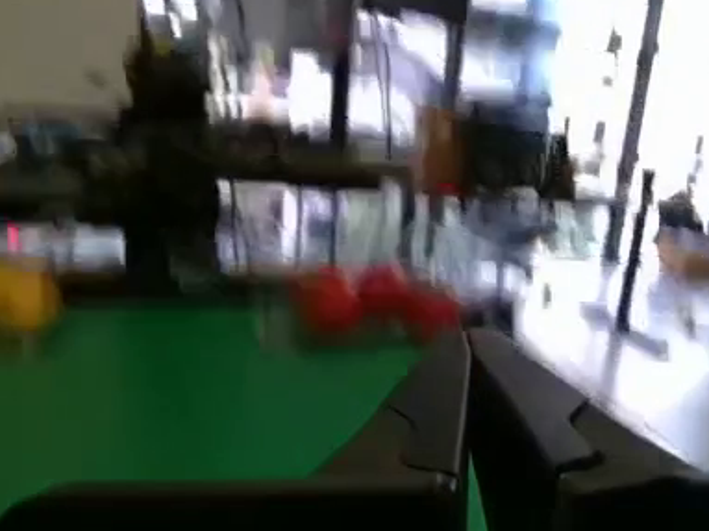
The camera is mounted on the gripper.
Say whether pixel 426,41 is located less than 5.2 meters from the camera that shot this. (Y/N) Y.
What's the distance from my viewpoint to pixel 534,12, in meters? Maybe 3.548 meters.
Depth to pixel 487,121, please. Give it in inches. 95.4 inches or so.
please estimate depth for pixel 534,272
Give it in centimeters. About 394.5 centimeters from the camera.
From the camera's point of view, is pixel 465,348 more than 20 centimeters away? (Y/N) N.
